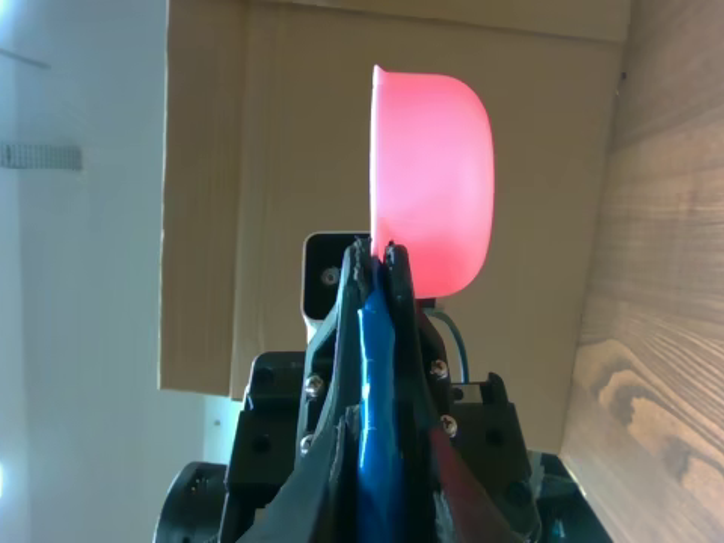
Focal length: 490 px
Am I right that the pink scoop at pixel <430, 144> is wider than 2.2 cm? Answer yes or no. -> Yes
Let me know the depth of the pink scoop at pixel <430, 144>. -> I'd say 13.9 cm.
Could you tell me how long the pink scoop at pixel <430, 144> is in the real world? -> 6.6 cm, roughly.
